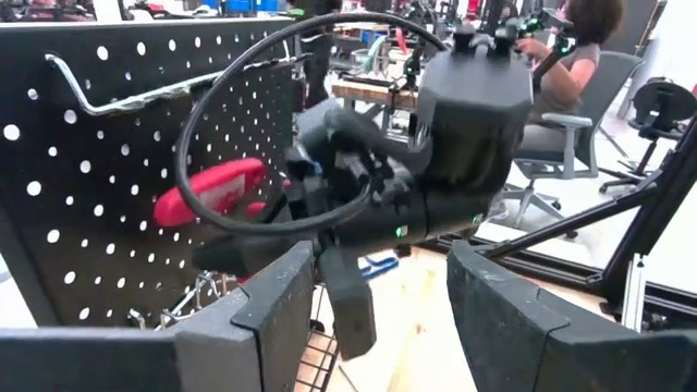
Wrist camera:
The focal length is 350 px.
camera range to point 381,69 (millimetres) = 2151
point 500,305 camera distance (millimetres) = 72
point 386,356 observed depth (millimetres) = 517
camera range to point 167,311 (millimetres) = 260
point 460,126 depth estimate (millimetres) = 192
